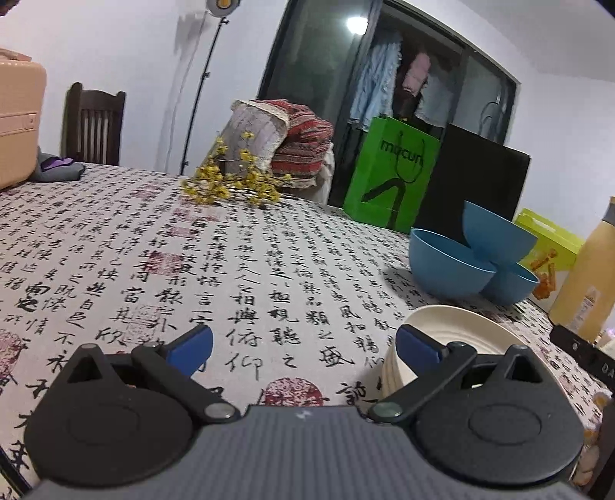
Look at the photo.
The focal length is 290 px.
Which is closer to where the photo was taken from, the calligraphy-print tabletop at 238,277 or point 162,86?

The calligraphy-print tabletop at 238,277

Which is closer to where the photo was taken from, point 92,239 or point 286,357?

Point 286,357

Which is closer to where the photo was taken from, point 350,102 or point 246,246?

Point 246,246

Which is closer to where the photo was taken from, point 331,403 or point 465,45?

Point 331,403

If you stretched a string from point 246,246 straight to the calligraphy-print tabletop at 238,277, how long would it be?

86 mm

